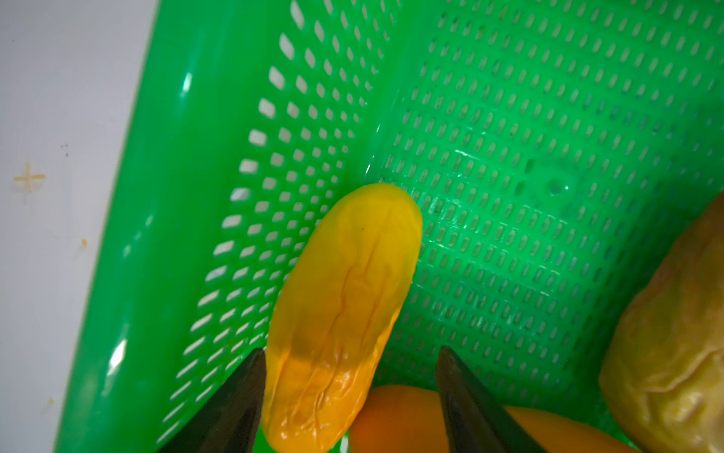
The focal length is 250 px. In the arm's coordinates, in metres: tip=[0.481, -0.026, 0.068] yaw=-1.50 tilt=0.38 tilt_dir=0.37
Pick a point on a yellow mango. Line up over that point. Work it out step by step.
Yellow mango: pixel (343, 295)
Spot straight below the gripper: (355, 358)
Gap right in the picture: about -0.004 m
Gap up in the picture: about 0.023 m
Picture right, in the arm's axes = (cos(yaw), sin(yaw)) = (cos(-1.50), sin(-1.50)) = (0.071, -0.997)
Picture up, in the arm's axes = (-sin(yaw), cos(yaw)) = (0.997, 0.071)
Move = gap right * picture right + gap up * picture up = -0.004 * (0.071, -0.997) + 0.023 * (0.997, 0.071) = (0.023, 0.006) m
Goal = tip + move = (0.481, -0.026) + (0.023, 0.006) = (0.504, -0.020) m
Length of the move = sqrt(0.023^2 + 0.006^2) = 0.024 m
Already lined up (within 0.02 m)? 0.024 >= 0.02, so no
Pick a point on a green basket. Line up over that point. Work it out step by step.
Green basket: pixel (539, 115)
Spot straight below the gripper: (355, 358)
Gap right in the picture: about 0.090 m
Gap up in the picture: about 0.096 m
Picture right, in the arm's axes = (cos(yaw), sin(yaw)) = (cos(-1.50), sin(-1.50)) = (0.071, -0.997)
Picture up, in the arm's axes = (-sin(yaw), cos(yaw)) = (0.997, 0.071)
Move = gap right * picture right + gap up * picture up = 0.090 * (0.071, -0.997) + 0.096 * (0.997, 0.071) = (0.102, -0.083) m
Goal = tip + move = (0.481, -0.026) + (0.102, -0.083) = (0.583, -0.109) m
Length of the move = sqrt(0.102^2 + (-0.083)^2) = 0.132 m
Already lined up (within 0.02 m)? 0.132 >= 0.02, so no
